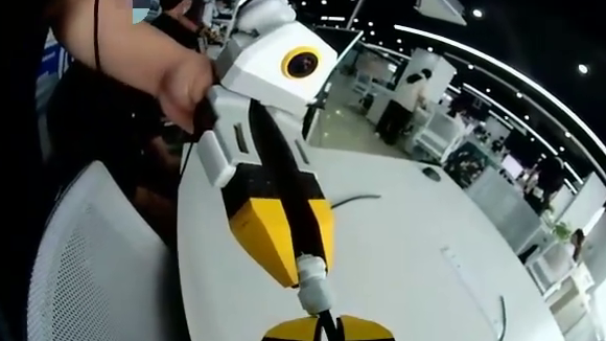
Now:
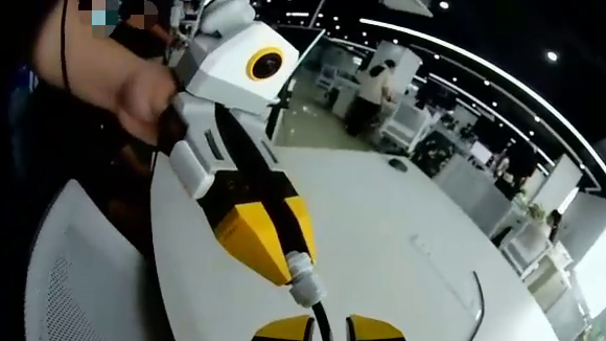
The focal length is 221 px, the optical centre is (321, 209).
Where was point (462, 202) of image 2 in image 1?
[492, 216]
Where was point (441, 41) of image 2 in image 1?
[475, 50]
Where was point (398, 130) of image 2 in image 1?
[431, 139]
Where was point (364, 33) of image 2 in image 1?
[398, 40]
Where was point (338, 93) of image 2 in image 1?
[372, 99]
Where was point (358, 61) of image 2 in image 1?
[393, 68]
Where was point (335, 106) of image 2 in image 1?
[370, 111]
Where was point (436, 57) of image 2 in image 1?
[470, 66]
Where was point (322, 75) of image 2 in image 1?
[357, 80]
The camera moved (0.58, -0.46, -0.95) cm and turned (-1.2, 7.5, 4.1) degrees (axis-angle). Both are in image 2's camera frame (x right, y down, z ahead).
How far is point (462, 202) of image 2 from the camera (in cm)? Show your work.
Match in image 1: (492, 216)
Lens distortion: too large to triangulate
Depth by eye ≈ 97.6 cm
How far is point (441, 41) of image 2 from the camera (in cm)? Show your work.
Match in image 1: (475, 50)
Lens distortion: too large to triangulate
Depth by eye ≈ 274.9 cm
